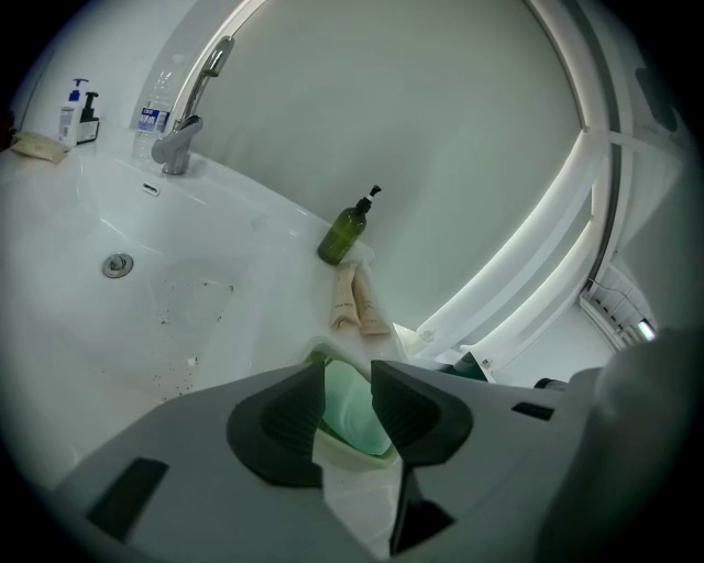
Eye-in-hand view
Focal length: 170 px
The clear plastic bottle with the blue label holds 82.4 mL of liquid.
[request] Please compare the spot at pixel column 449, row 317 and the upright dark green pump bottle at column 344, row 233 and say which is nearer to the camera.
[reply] the upright dark green pump bottle at column 344, row 233
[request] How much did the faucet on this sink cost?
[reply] Can't tell from the photo.
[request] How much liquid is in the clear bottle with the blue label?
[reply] It holds 82.4 mL of liquid.
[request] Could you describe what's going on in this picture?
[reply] A gripper with dark ridged fingertips reaches over the edge of a white bathroom sink toward a pale green object, with toiletries standing around the basin and a lit mirror behind.
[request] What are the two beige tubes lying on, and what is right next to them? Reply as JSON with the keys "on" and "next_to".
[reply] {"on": "the white sink ledge", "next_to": "a green pump bottle"}
